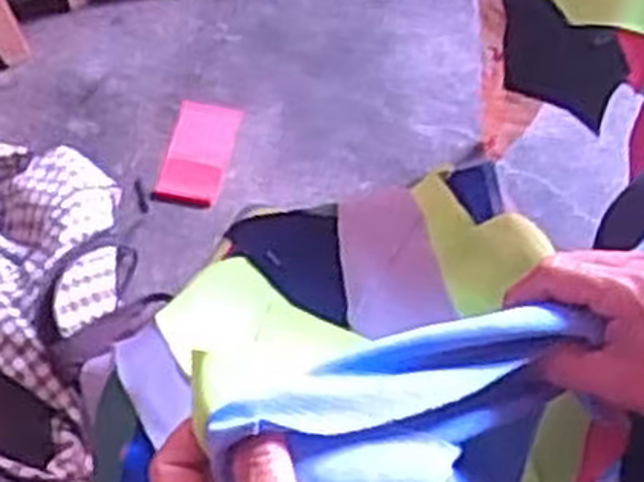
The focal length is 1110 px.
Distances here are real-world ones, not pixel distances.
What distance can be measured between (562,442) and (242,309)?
22.6 centimetres

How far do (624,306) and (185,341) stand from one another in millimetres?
339

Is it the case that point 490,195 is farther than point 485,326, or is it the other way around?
point 490,195

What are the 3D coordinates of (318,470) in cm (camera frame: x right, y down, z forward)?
(-0.1, 9.2, 44.0)

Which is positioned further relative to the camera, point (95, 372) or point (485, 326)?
point (95, 372)

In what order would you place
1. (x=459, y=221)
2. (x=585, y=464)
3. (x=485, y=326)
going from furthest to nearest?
(x=459, y=221) → (x=585, y=464) → (x=485, y=326)

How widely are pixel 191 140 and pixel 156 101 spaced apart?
8.4 cm

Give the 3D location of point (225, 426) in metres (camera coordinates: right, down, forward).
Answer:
(-0.037, 0.070, 0.421)

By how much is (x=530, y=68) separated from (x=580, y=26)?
0.194 feet

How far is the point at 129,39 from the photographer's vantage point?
4.390 feet

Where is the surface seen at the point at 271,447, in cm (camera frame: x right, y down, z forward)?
(-1.9, 7.8, 41.9)

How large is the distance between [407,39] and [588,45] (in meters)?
0.629

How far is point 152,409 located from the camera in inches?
27.79

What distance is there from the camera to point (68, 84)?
1302 millimetres

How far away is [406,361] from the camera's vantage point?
477 millimetres

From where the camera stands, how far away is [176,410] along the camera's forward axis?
0.697m

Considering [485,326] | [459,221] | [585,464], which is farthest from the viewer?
[459,221]

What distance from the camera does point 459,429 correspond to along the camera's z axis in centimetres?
48.7

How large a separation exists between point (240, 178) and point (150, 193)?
9.7 centimetres

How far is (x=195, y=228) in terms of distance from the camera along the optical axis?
3.833ft

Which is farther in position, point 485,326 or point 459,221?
point 459,221

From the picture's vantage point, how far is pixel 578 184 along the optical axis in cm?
112.5

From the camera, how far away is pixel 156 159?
1.249m
